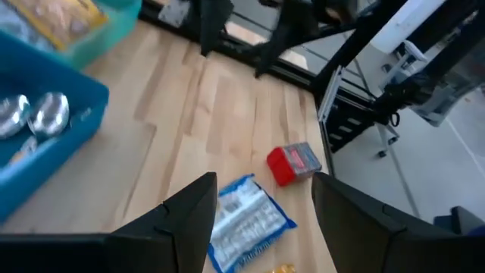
Question: What distance separates the blue packet @ (246, 220) from the camera?
Options: 25.6 inches | 13.5 inches | 7.1 inches
Answer: 13.5 inches

Question: left/right distance from the fingertips to the blue packet @ (246, 220)
Answer: left: 0.3 inches

Question: which way in the cam pic up or down so the jaws face the blue packet @ (246, 220)
Options: down | up
Answer: down

